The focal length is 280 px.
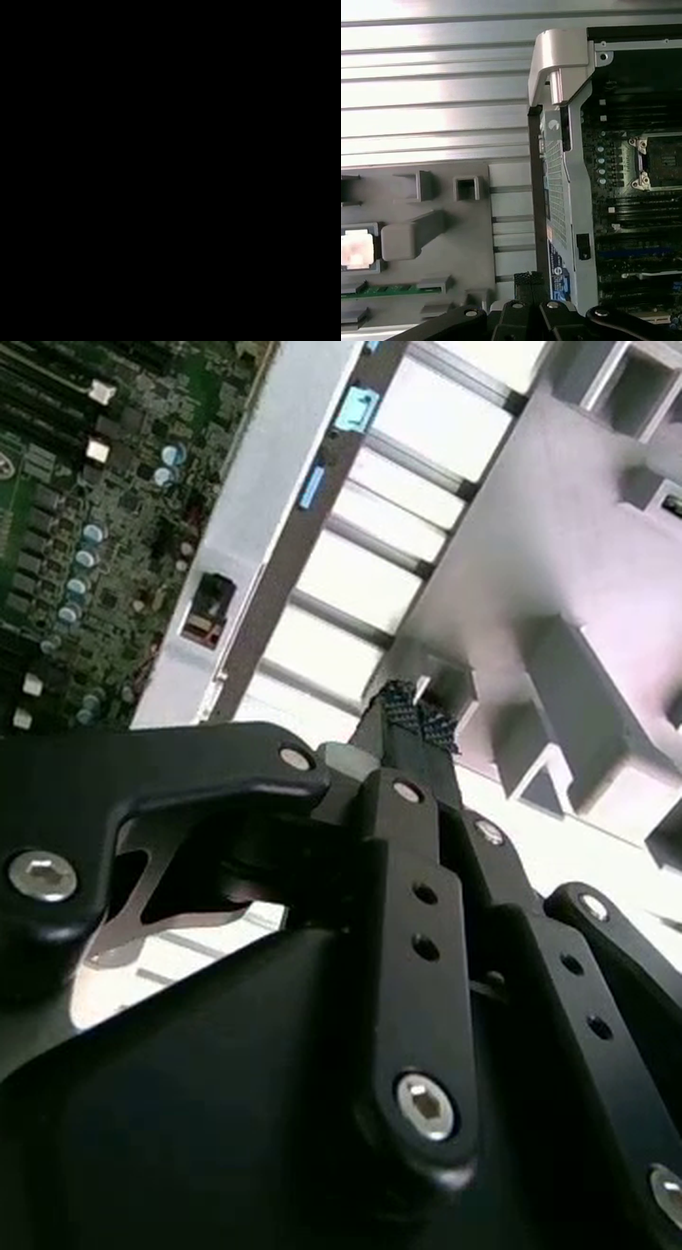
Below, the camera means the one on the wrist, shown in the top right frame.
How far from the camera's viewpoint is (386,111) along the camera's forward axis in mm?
384

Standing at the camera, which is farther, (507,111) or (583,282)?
(507,111)

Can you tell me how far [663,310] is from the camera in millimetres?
354

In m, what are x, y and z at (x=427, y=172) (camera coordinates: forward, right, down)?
(0.365, -0.109, 0.002)

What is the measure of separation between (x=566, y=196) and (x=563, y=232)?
0.132 ft

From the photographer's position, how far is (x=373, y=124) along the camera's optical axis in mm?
383

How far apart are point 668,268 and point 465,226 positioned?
24.4 cm

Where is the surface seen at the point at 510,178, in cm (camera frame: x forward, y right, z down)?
(38.2, -0.1, 1.1)

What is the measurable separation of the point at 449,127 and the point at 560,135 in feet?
0.653

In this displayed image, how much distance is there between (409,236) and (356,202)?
0.174 metres

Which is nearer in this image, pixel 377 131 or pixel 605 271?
pixel 605 271

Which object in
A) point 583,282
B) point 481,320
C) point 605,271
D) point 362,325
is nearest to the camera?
point 481,320

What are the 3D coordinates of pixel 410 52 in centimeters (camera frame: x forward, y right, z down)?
(38.8, -13.9, -16.3)

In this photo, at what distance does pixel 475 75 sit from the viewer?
38.7 centimetres

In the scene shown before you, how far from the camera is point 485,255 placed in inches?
14.65

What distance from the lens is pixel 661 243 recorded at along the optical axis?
1.179 feet

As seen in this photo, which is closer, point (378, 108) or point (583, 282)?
point (583, 282)

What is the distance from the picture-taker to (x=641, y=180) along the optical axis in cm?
36.2

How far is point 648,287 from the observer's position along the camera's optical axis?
357mm

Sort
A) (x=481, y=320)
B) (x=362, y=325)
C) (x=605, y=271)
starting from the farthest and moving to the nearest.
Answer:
1. (x=362, y=325)
2. (x=605, y=271)
3. (x=481, y=320)

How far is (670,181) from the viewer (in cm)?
36.3

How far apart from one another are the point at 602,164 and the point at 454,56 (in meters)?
0.248

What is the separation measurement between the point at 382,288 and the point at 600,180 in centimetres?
31.0
